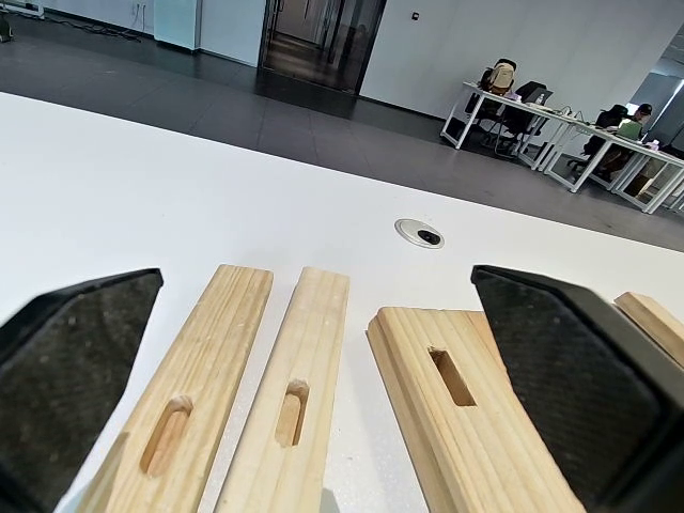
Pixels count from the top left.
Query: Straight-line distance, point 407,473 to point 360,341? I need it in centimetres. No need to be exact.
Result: 9
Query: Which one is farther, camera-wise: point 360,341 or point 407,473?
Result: point 360,341
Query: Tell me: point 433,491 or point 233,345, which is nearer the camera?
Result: point 433,491
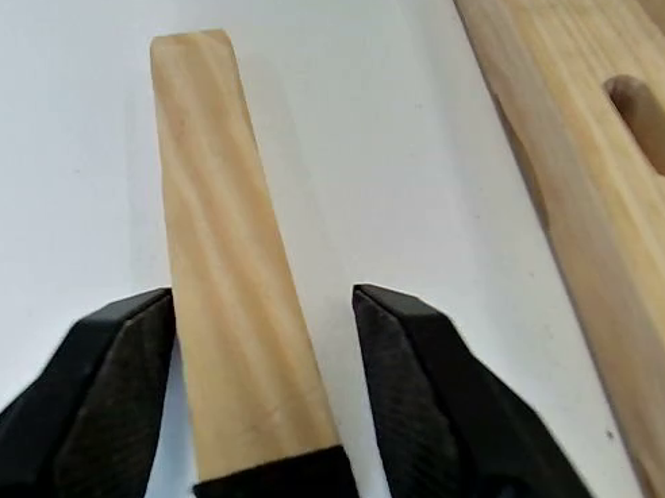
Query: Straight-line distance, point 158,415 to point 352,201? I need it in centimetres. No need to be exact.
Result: 8
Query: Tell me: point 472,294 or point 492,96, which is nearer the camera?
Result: point 472,294
